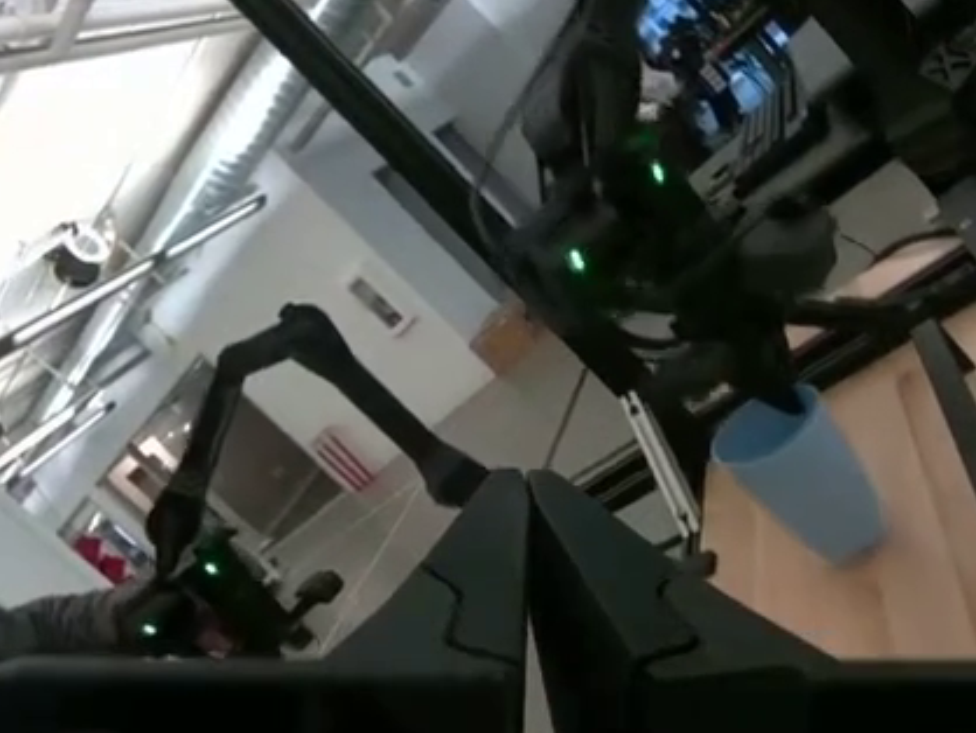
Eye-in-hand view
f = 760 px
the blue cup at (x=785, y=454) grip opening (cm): 6.9
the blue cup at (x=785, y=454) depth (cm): 50.0
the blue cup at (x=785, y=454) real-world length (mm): 127
